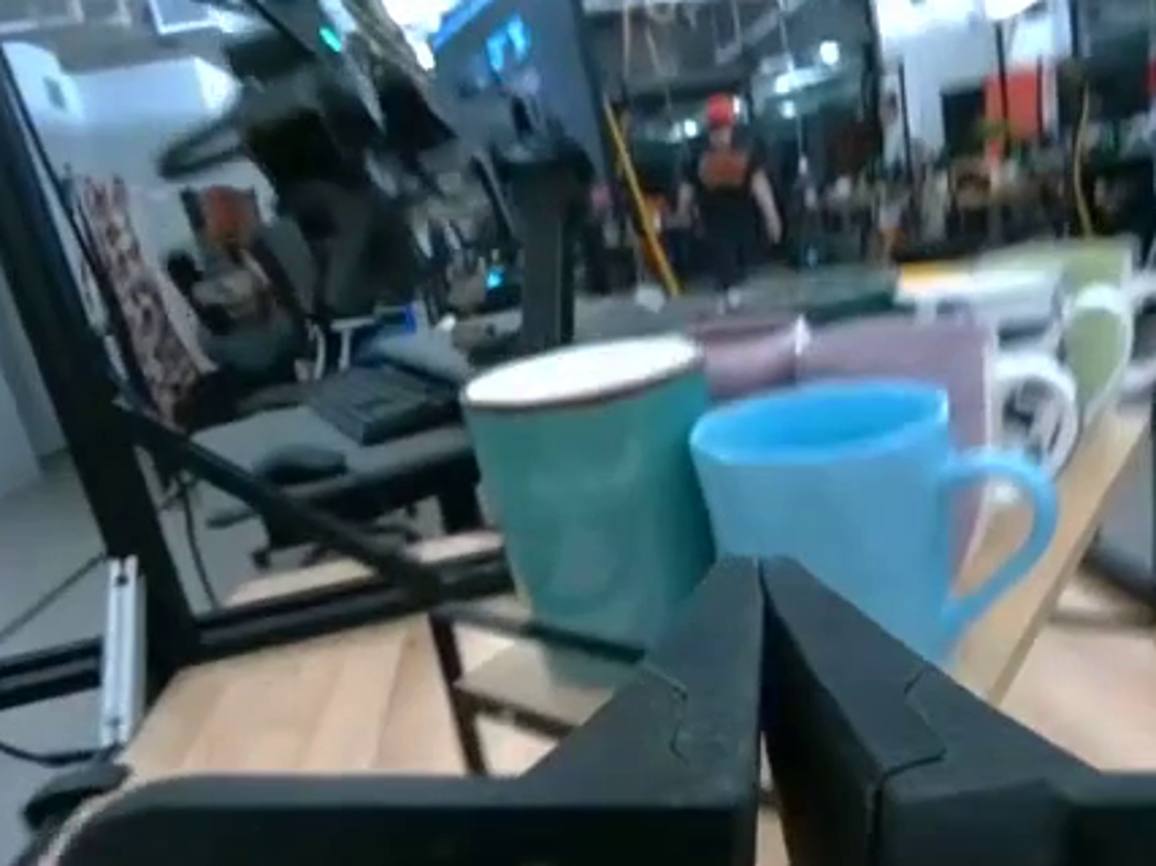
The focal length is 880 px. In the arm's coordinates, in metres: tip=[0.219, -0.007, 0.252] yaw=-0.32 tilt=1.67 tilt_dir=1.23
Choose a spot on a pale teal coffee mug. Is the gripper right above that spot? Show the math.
Pale teal coffee mug: pixel (583, 415)
Spot straight below the gripper: below the image
Gap right in the image ≈ -0.049 m
Gap up in the image ≈ 0.195 m
Image right, in the arm's axes = (cos(yaw), sin(yaw)) = (cos(-0.32), sin(-0.32)) = (0.949, -0.315)
Image up, in the arm's axes = (-sin(yaw), cos(yaw)) = (0.315, 0.949)
Move = gap right × image right + gap up × image up = -0.049 × (0.949, -0.315) + 0.195 × (0.315, 0.949) = (0.015, 0.200) m
Target = tip + move = (0.219, -0.007) + (0.015, 0.200) = (0.234, 0.193) m
Distance to move = √(0.015² + 0.200²) = 0.201 m
Lined up (within 0.02 m)? 0.201 ≥ 0.02, so no
